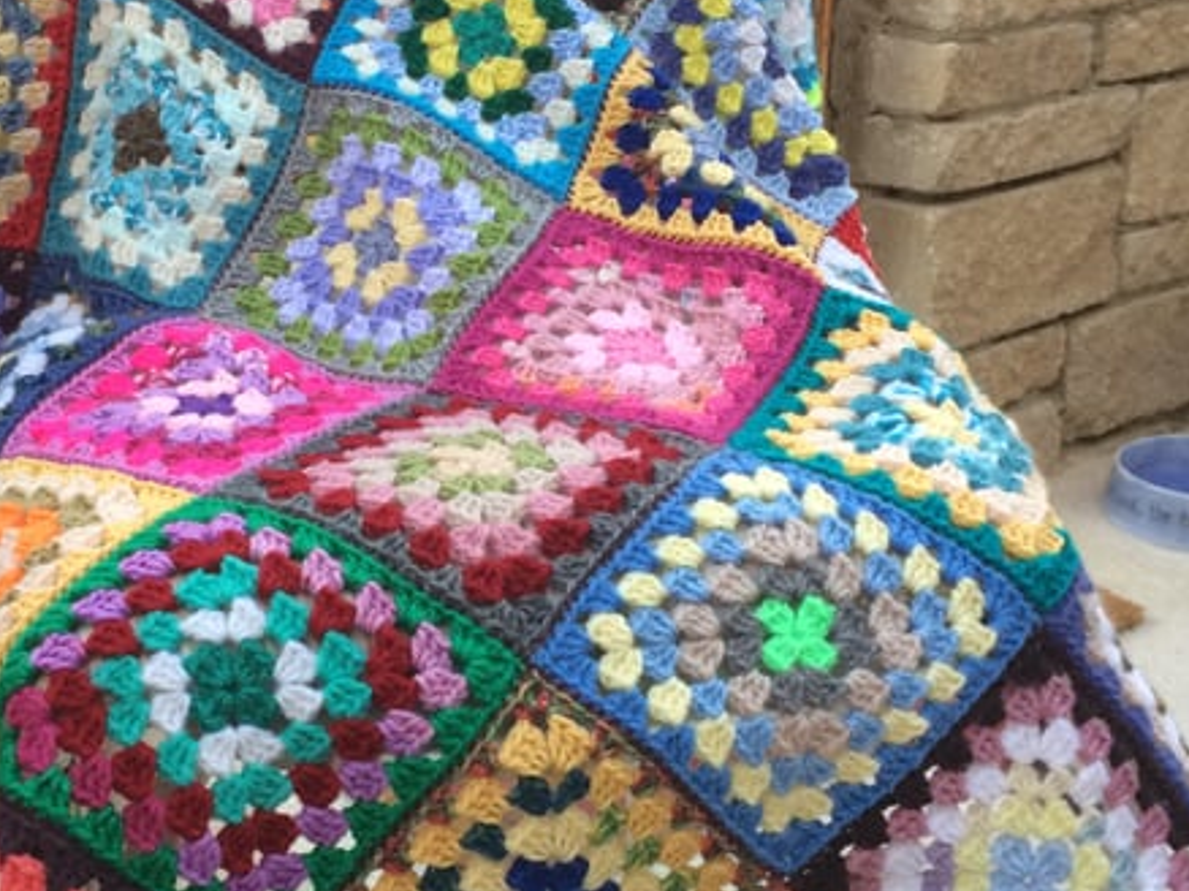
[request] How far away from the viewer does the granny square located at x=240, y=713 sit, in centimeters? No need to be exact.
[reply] Roughly 96 cm.
